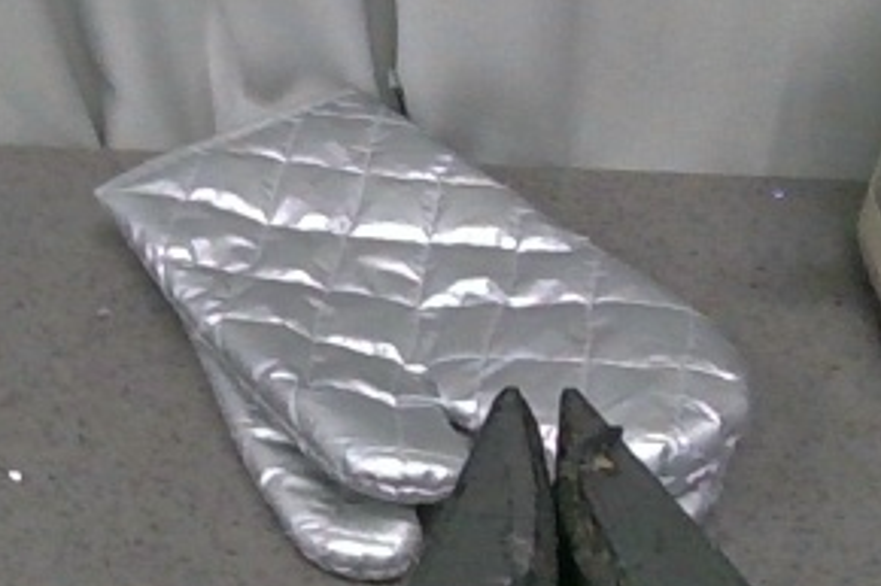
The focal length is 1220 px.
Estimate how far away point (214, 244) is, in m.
0.513
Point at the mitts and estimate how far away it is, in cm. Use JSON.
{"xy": [408, 314], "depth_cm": 48.8}
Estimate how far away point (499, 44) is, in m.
0.583
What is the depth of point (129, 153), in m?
0.636
